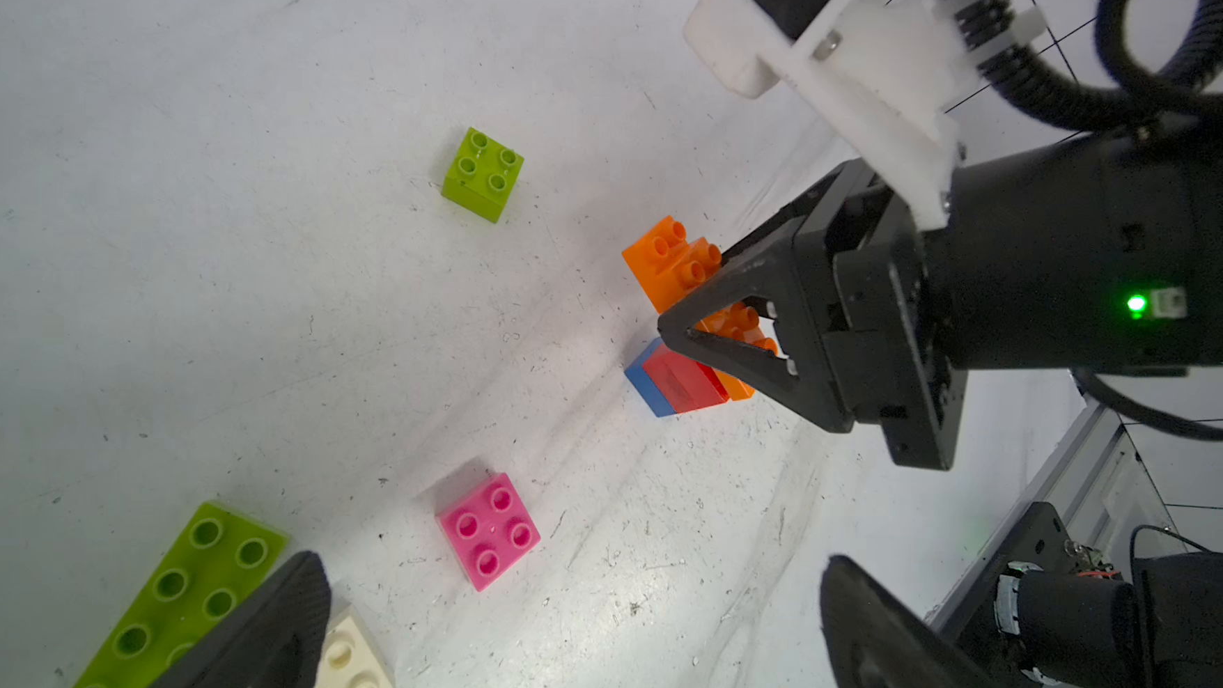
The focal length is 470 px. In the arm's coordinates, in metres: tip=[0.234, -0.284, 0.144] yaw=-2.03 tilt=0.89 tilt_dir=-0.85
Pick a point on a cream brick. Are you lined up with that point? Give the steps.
Cream brick: pixel (350, 673)
Spot straight below the gripper: (464, 532)
Offset right in the image ~ -0.036 m
Offset up in the image ~ -0.041 m
Image right, in the arm's axes = (cos(yaw), sin(yaw)) = (cos(-2.03), sin(-2.03)) = (-0.443, -0.896)
Image up, in the arm's axes = (-sin(yaw), cos(yaw)) = (0.896, -0.443)
Move = offset right * image right + offset up * image up = -0.036 * (-0.443, -0.896) + (-0.041) * (0.896, -0.443) = (-0.021, 0.050) m
Target = tip + move = (0.234, -0.284) + (-0.021, 0.050) = (0.213, -0.234) m
Distance to move = sqrt((-0.021)**2 + 0.050**2) = 0.054 m
Lined up (within 0.02 m)? 0.054 >= 0.02, so no
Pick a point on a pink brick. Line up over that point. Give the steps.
Pink brick: pixel (489, 527)
Spot straight below the gripper: (464, 532)
Offset right in the image ~ 0.011 m
Offset up in the image ~ 0.001 m
Image right, in the arm's axes = (cos(yaw), sin(yaw)) = (cos(-2.03), sin(-2.03)) = (-0.443, -0.896)
Image up, in the arm's axes = (-sin(yaw), cos(yaw)) = (0.896, -0.443)
Move = offset right * image right + offset up * image up = 0.011 * (-0.443, -0.896) + 0.001 * (0.896, -0.443) = (-0.004, -0.010) m
Target = tip + move = (0.234, -0.284) + (-0.004, -0.010) = (0.230, -0.294) m
Distance to move = sqrt((-0.004)**2 + (-0.010)**2) = 0.011 m
Lined up before the move (within 0.02 m)? 0.011 < 0.02, so yes
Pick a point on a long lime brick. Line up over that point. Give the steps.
Long lime brick: pixel (176, 607)
Spot straight below the gripper: (464, 532)
Offset right in the image ~ -0.090 m
Offset up in the image ~ -0.019 m
Image right, in the arm's axes = (cos(yaw), sin(yaw)) = (cos(-2.03), sin(-2.03)) = (-0.443, -0.896)
Image up, in the arm's axes = (-sin(yaw), cos(yaw)) = (0.896, -0.443)
Move = offset right * image right + offset up * image up = -0.090 * (-0.443, -0.896) + (-0.019) * (0.896, -0.443) = (0.023, 0.089) m
Target = tip + move = (0.234, -0.284) + (0.023, 0.089) = (0.257, -0.195) m
Distance to move = sqrt(0.023**2 + 0.089**2) = 0.092 m
Lined up before the move (within 0.02 m)? 0.092 >= 0.02, so no
